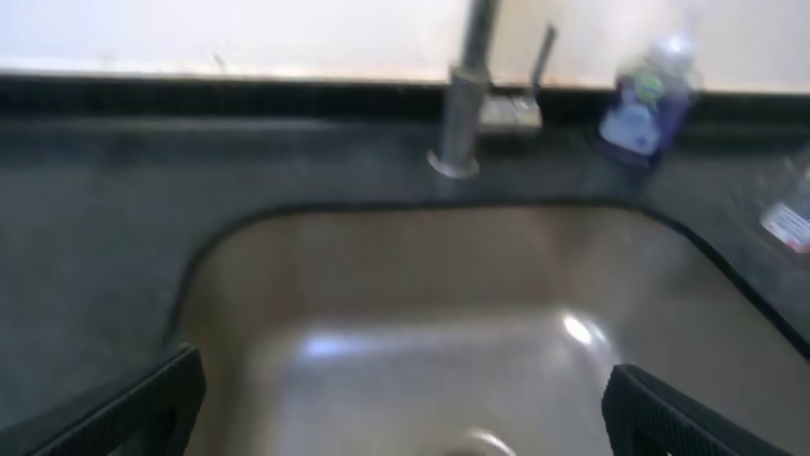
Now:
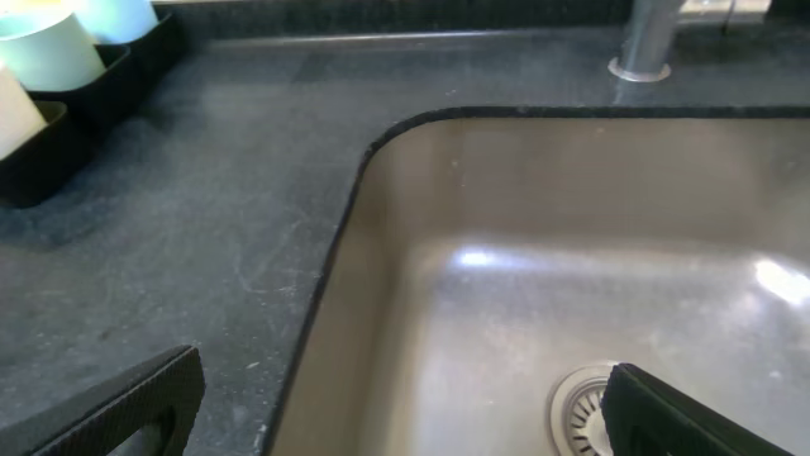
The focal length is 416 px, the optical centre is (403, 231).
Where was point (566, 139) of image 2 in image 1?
[399, 229]
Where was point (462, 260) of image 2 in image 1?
[310, 349]
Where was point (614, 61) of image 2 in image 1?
[433, 157]
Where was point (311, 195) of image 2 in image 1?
[118, 324]
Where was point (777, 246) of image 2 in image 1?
[572, 301]
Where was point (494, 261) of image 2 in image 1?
[342, 345]
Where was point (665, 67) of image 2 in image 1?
[474, 163]
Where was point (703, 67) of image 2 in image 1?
[501, 162]
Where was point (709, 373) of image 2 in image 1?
[539, 424]
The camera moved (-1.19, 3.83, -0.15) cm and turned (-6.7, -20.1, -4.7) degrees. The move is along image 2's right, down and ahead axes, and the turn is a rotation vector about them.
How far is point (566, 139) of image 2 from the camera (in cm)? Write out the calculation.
Match in image 1: (399, 229)
Lens distortion: small
Corrected for the turn = (399, 229) rotated by (6.7, 20.1, 4.7) degrees = (554, 184)
Parallax in y = 184 − 139 = 45 px
Pixels from centre = 184 − 231 = -47 px
Depth = (focal length × move down − pixels from centre × move ahead) ÷ parallax = (416 × 3.83 − (-47) × (-0.15)) ÷ 45 = (1593.28 − 7.05) ÷ 45 = 1586.23 ÷ 45 = 35.2 cm
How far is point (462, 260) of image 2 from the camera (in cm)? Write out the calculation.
Match in image 1: (310, 349)
Lens distortion: small
Corrected for the turn = (310, 349) rotated by (6.7, 20.1, 4.7) degrees = (451, 294)
Parallax in y = 294 − 260 = 34 px
Pixels from centre = 294 − 231 = 63 px
Depth = (focal length × move down − pixels from centre × move ahead) ÷ parallax = (416 × 3.83 − 63 × (-0.15)) ÷ 34 = (1593.28 − (-9.45)) ÷ 34 = 1602.73 ÷ 34 = 47.1 cm
